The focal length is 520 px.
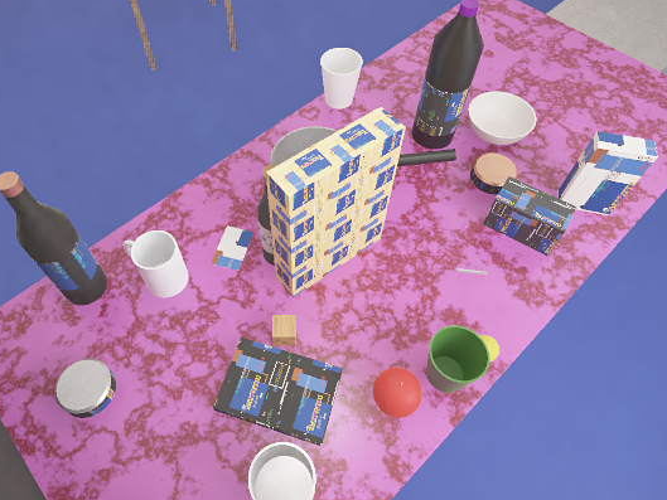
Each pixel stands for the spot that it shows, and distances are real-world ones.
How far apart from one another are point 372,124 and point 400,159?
0.226 meters

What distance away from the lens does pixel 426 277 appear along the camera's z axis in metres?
0.951

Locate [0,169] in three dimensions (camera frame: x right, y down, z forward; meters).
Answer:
(-1.303, -0.315, 1.944)

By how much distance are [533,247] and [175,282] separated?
25.43 inches

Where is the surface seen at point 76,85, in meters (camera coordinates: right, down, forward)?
(-1.137, -0.730, 2.203)

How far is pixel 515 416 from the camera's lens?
5.147 feet

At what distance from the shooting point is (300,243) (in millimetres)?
783

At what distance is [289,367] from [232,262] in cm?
22.7

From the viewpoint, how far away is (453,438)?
152.6 centimetres

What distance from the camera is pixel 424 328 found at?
0.901 meters

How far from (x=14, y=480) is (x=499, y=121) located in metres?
1.085

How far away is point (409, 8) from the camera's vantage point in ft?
8.432

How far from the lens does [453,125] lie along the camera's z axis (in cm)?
106.1

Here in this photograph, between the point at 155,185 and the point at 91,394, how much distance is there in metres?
1.286

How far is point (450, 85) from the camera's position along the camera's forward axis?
0.962 metres

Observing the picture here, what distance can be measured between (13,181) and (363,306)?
1.870ft

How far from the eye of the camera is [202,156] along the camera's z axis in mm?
2020

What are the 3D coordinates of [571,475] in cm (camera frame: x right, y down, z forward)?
(63.9, 60.6, 149.6)
